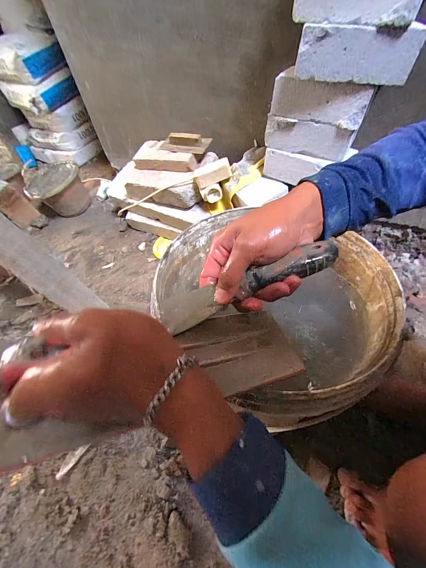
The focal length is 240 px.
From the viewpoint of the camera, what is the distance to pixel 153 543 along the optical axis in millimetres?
430

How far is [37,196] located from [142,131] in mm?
494

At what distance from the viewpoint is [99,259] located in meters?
0.943

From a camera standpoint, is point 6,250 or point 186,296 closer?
point 186,296

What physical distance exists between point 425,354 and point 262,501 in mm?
697

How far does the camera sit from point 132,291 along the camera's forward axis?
2.672ft

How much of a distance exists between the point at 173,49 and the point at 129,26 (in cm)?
13.0

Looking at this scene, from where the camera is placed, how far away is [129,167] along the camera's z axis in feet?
2.816

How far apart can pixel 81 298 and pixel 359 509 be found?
0.638 metres

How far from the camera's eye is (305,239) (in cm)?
25.6

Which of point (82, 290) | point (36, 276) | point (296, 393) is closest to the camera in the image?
point (296, 393)

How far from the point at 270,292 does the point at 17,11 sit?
177.9cm

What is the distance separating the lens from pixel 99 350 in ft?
0.480

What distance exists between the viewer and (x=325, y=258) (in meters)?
0.236

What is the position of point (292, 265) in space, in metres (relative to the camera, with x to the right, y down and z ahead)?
(0.078, -0.019, 0.240)

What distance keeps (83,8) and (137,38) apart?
0.605 feet

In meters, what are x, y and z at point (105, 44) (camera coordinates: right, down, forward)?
(-0.321, -0.712, 0.725)

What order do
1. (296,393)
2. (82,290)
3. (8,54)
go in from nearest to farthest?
(296,393), (82,290), (8,54)

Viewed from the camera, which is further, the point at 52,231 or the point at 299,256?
the point at 52,231

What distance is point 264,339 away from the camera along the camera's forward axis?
0.846 ft

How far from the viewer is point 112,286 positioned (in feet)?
2.772

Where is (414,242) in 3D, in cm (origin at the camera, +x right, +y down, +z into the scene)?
(61.3, -12.7, 74.2)

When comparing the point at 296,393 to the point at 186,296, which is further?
the point at 186,296
